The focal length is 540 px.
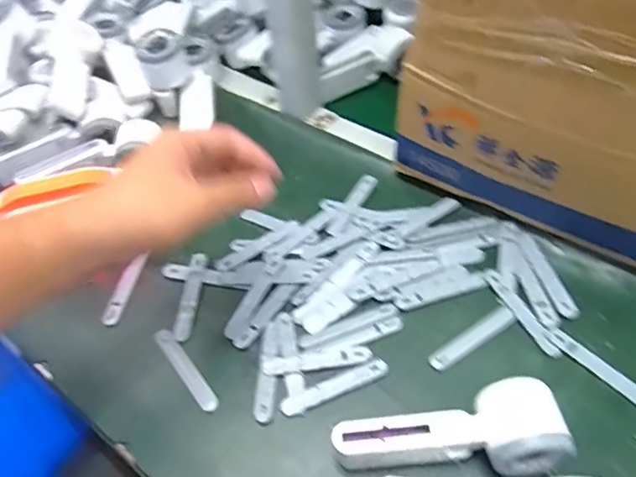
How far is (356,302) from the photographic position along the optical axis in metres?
0.505

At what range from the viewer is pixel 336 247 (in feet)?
1.791

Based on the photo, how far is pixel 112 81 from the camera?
0.709 metres

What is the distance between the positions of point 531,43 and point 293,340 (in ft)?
1.017

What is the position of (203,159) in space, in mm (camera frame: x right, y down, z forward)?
(-83, -57, 388)

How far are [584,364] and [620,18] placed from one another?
0.275 metres

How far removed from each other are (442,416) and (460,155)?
0.798ft

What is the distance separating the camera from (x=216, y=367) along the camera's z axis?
1.573ft

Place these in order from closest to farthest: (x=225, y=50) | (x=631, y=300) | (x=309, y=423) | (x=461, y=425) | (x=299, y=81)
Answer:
(x=461, y=425) → (x=309, y=423) → (x=631, y=300) → (x=299, y=81) → (x=225, y=50)

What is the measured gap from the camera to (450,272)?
1.718 ft

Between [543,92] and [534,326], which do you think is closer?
[543,92]

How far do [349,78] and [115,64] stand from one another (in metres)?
0.312

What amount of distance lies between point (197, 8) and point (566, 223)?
565 mm

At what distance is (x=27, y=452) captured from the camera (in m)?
0.461

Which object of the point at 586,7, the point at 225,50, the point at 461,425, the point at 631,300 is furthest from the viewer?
the point at 225,50

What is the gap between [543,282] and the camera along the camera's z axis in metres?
0.506

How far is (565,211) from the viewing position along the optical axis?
0.493 metres

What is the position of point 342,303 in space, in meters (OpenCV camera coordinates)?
(0.023, 0.061, 0.505)

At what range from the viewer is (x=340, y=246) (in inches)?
21.46

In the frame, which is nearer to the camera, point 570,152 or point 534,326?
point 570,152

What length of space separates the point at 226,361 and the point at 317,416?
9.6 cm

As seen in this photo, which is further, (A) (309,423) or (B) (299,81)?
(B) (299,81)

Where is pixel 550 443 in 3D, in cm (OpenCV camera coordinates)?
(16.1, 14.2, 37.1)
